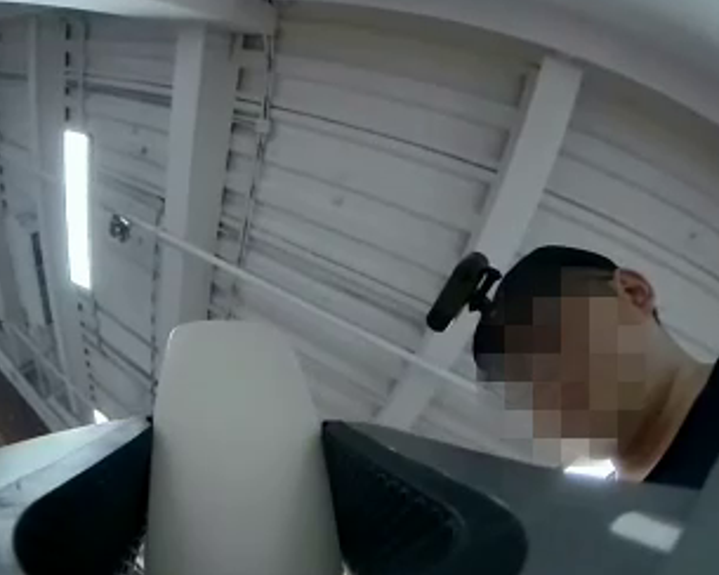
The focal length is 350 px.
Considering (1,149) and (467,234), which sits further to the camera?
(1,149)

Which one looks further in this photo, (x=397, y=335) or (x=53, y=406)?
(x=53, y=406)

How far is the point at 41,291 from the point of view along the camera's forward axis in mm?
3030

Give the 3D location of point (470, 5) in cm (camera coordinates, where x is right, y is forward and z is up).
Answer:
(46.4, 110.4, 96.6)

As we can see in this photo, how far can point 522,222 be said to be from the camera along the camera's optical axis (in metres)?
1.52

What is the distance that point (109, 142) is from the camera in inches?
86.37

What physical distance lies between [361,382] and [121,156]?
247.3 centimetres

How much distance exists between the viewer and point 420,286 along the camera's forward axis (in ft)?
6.72

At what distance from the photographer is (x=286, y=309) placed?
2351 mm

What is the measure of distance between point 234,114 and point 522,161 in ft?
5.08

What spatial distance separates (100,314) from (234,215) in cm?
225.1

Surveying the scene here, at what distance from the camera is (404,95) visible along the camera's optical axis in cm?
166.8

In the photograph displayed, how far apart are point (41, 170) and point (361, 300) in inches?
117.68

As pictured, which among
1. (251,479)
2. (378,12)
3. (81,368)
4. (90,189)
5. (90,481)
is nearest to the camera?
(90,481)

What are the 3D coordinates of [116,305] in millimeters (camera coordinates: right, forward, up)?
(-2322, 2922, -217)

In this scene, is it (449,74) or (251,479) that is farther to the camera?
(449,74)

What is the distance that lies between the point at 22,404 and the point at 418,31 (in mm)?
6331

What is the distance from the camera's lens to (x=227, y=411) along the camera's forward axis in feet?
0.30

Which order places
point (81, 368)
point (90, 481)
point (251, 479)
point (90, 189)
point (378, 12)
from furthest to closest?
point (81, 368), point (90, 189), point (378, 12), point (251, 479), point (90, 481)

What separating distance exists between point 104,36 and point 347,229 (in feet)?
7.72

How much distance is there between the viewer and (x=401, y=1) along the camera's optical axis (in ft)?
3.78

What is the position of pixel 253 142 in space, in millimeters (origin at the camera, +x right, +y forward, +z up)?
(-593, 1950, 869)

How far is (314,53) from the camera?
165.7 centimetres
